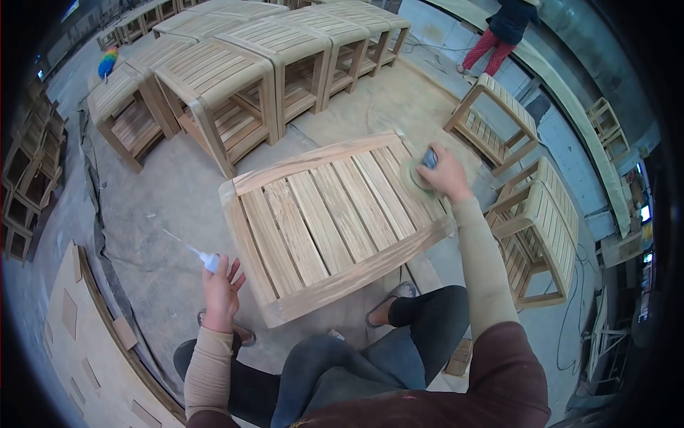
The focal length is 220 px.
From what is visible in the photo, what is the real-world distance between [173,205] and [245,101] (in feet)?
1.93

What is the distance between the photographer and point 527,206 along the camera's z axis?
24.19 inches

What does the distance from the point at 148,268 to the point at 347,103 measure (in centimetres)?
135.5

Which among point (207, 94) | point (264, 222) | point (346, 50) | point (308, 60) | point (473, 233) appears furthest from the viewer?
point (346, 50)

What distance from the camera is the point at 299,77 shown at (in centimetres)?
102.4

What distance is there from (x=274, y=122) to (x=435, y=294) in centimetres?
85.8

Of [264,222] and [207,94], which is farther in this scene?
[207,94]

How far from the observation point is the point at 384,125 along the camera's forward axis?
1142 mm

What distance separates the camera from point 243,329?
0.67 metres

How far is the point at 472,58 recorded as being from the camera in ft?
4.90

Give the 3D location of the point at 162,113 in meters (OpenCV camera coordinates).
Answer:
(-0.861, -0.515, 0.750)

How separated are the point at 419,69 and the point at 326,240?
1.88 meters

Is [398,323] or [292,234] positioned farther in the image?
[398,323]

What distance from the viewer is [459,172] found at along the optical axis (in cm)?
37.5

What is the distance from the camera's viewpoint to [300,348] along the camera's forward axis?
21.87 inches

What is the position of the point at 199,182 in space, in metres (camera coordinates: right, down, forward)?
(-0.621, -0.155, 0.861)

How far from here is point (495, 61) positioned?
1359mm

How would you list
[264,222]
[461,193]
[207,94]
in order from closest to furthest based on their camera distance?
[461,193]
[264,222]
[207,94]

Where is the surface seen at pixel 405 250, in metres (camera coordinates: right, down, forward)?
(0.144, 0.070, 0.430)

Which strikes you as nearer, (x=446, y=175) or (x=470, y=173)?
(x=446, y=175)

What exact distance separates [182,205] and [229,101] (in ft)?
1.75

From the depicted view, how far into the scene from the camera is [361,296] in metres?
0.81

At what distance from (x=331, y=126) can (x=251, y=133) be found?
0.44m
